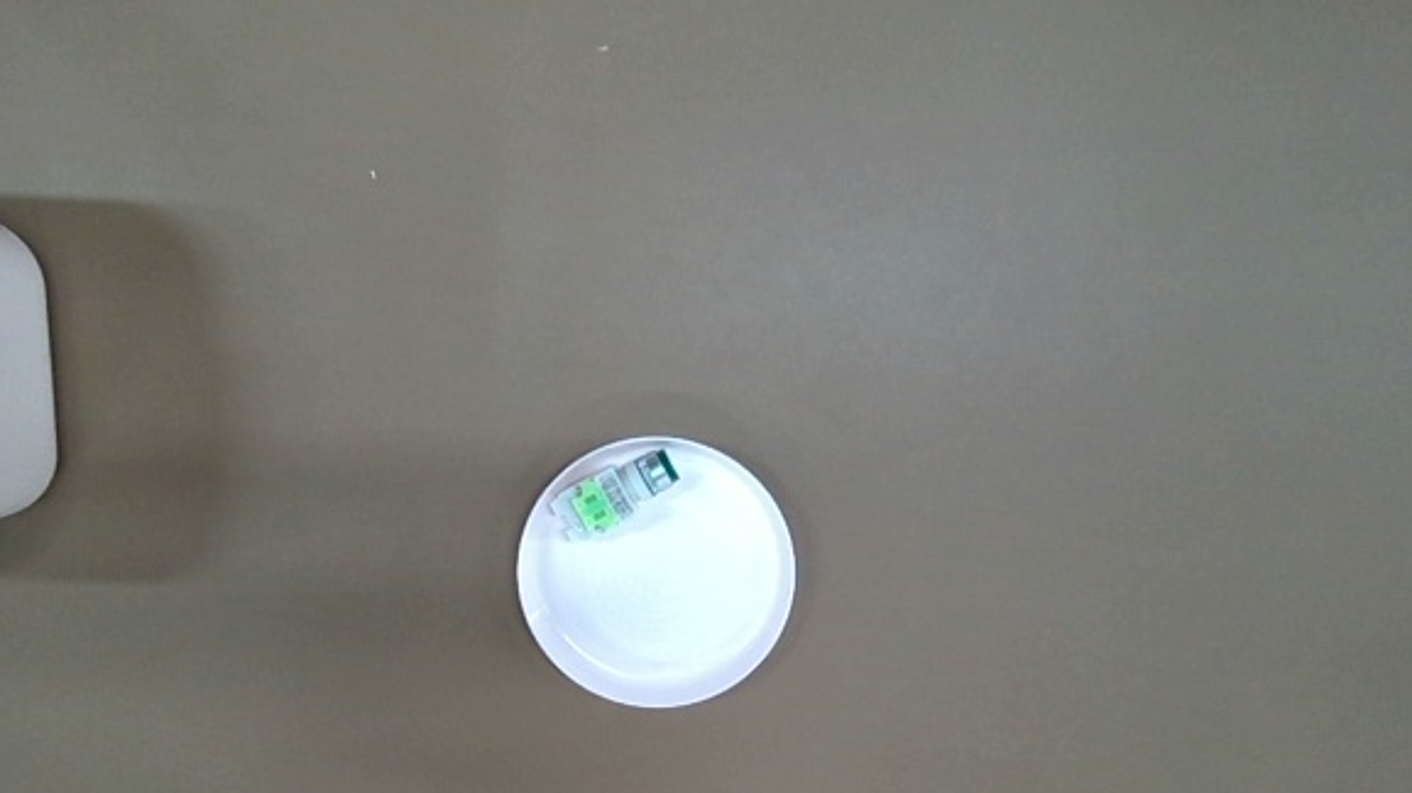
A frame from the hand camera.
Input: Can you tell how far the pink plate is from the camera in inches?
Output: 25.7
Input: I'm about to grab the pink plate. How wide is it in inches?
Output: 7.3
